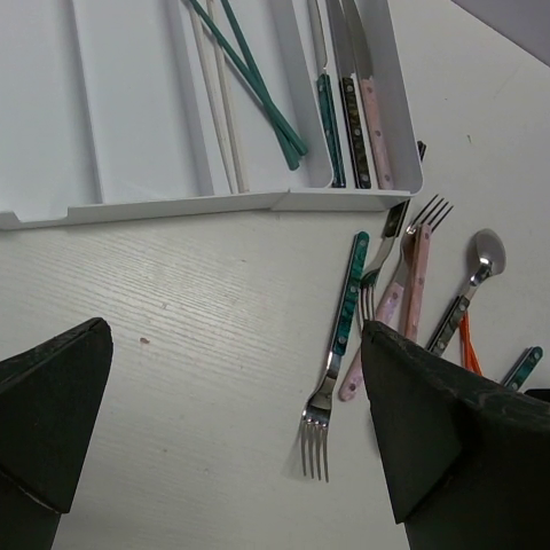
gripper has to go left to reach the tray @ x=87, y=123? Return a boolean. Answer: true
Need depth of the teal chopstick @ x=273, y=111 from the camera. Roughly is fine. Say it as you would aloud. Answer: sixteen inches
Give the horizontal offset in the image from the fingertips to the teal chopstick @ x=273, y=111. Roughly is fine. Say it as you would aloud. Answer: right: one inch
